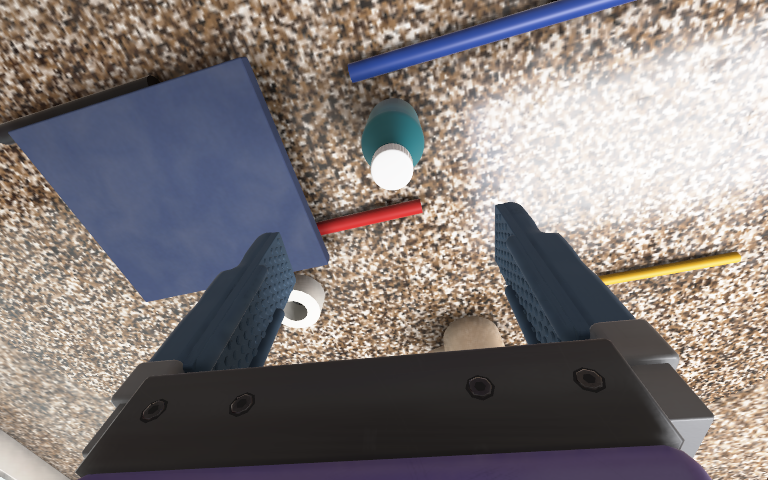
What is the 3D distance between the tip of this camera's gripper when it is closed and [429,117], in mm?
257

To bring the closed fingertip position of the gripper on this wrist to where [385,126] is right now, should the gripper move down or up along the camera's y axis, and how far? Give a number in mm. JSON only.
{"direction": "up", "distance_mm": 93}

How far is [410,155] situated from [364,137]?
0.199 feet

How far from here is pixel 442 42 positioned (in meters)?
0.316

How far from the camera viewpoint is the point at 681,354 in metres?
0.532

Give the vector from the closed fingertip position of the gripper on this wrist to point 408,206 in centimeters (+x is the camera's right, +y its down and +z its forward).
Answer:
(2.8, -4.3, 24.9)

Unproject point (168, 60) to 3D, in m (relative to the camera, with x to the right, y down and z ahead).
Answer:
(-0.223, -0.186, 0.346)

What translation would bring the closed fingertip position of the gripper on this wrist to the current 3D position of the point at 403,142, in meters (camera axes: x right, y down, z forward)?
(0.013, -0.077, 0.103)

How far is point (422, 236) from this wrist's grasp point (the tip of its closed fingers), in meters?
0.291

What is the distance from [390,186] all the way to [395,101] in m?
0.136

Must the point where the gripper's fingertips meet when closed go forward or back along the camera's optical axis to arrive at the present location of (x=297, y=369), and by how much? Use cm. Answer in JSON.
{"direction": "back", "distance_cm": 8.6}

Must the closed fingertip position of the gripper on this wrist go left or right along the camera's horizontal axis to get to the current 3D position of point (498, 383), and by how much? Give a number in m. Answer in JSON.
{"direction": "right", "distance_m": 0.018}

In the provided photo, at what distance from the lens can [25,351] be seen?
0.576 metres

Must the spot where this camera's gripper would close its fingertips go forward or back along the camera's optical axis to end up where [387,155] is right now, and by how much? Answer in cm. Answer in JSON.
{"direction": "forward", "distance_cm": 7.3}

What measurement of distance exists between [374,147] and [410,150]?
0.093ft

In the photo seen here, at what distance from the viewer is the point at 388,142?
0.792ft

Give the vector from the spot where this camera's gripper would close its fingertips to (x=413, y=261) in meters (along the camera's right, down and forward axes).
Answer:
(0.039, 0.027, 0.307)

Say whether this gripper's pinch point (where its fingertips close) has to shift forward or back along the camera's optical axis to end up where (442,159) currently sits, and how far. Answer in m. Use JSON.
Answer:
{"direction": "forward", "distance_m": 0.235}

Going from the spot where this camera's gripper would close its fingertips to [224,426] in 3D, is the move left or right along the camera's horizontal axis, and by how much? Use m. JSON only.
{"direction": "left", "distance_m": 0.030}

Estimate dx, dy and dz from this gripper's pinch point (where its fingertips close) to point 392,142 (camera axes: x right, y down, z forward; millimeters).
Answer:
(4, -72, 87)
